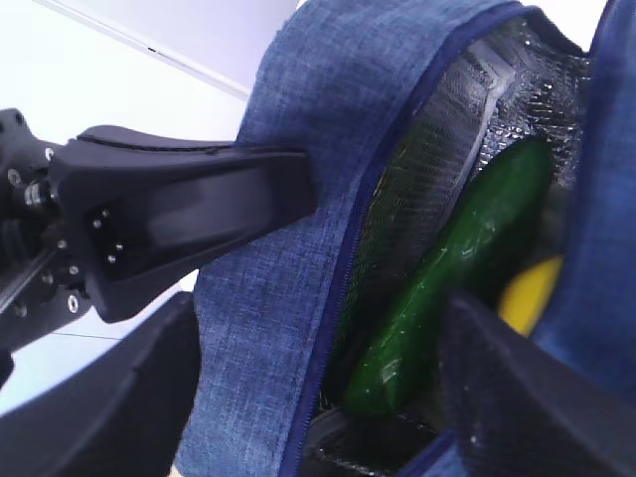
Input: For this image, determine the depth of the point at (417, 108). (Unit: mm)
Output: Somewhere near 140 mm.
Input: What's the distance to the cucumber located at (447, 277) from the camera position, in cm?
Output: I'd estimate 20.9 cm.
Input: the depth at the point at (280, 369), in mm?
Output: Somewhere near 165 mm.
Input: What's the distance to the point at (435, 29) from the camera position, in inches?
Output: About 5.4 in from the camera.
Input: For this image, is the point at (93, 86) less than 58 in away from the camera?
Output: yes
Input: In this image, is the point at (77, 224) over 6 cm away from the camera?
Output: yes
